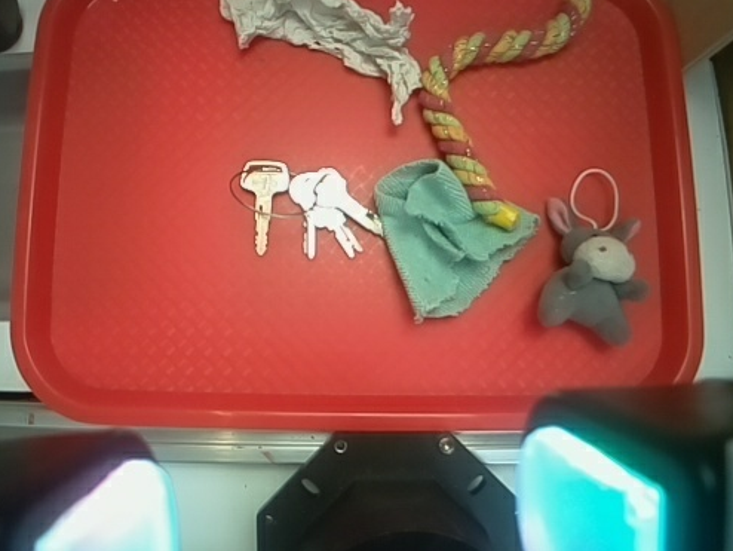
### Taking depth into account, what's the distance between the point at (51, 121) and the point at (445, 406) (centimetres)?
29.8cm

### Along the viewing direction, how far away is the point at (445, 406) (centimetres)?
28.1cm

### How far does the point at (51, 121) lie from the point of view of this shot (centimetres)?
29.3cm

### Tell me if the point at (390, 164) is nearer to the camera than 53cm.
yes

